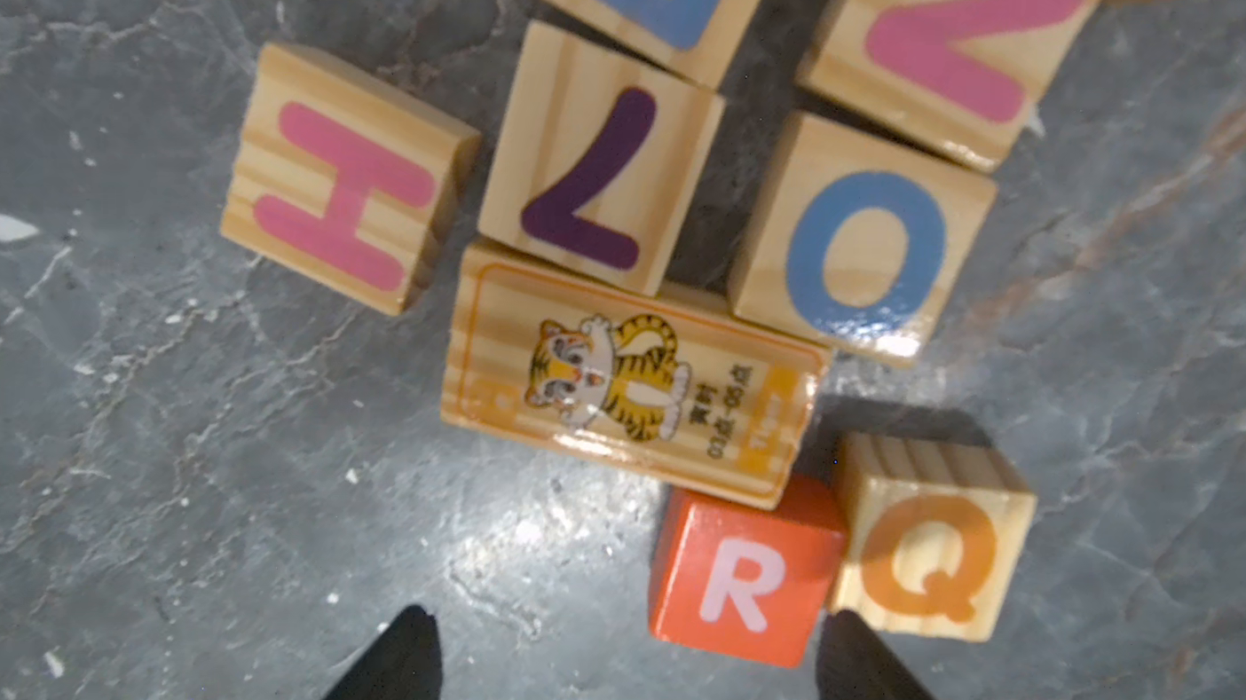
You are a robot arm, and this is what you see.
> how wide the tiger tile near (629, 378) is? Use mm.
Around 28 millimetres
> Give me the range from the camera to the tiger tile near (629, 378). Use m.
Around 0.097 metres
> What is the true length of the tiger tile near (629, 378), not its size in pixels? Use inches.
Around 2.3 inches
